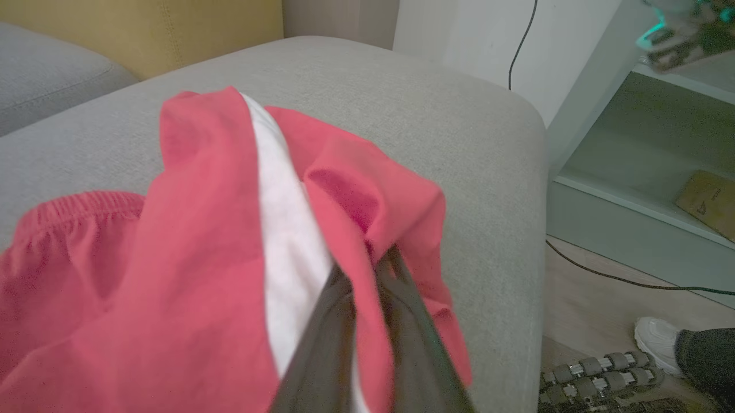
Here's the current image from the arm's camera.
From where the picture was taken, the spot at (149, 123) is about 0.268 m away.
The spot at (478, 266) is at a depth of 0.213 m.
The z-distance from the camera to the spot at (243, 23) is 0.534 m.
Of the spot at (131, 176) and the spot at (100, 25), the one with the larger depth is the spot at (100, 25).
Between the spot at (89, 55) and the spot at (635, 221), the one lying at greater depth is the spot at (635, 221).
